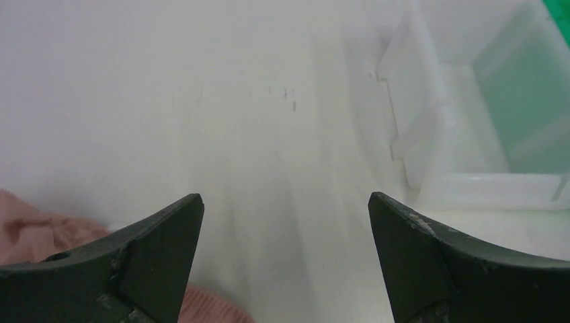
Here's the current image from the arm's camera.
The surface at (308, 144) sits twenty-six centimetres from the camera.
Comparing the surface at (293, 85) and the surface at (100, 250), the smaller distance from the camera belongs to the surface at (100, 250).
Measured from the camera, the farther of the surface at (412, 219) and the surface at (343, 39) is the surface at (343, 39).
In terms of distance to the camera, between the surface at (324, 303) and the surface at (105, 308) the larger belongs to the surface at (324, 303).
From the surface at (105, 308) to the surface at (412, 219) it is ten centimetres.
